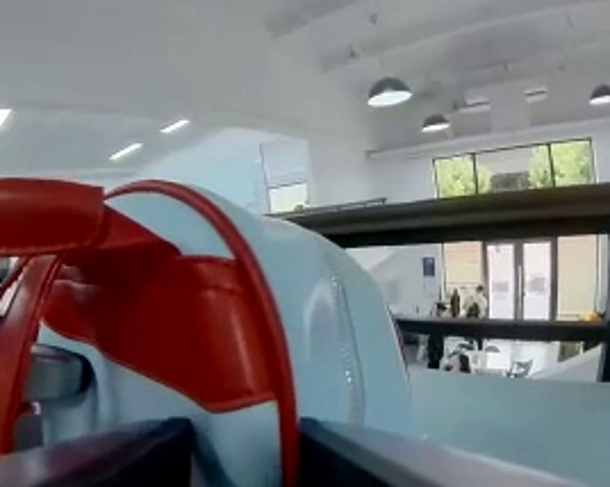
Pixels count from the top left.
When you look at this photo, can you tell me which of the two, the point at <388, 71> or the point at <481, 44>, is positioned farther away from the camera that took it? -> point at <388, 71>
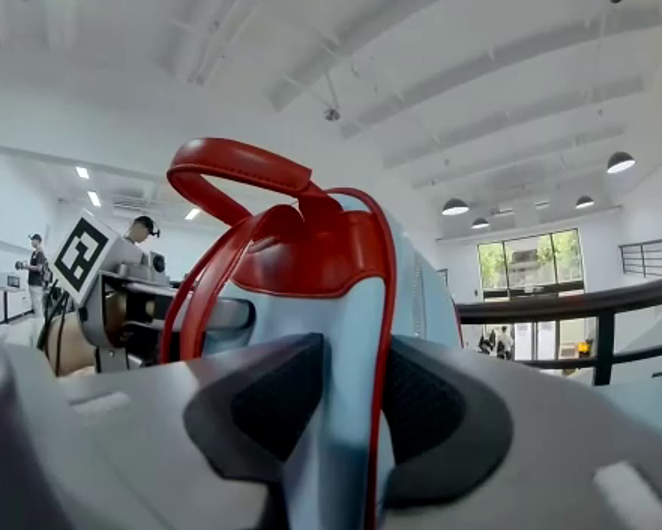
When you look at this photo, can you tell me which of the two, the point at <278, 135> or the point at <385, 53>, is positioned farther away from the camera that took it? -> point at <278, 135>
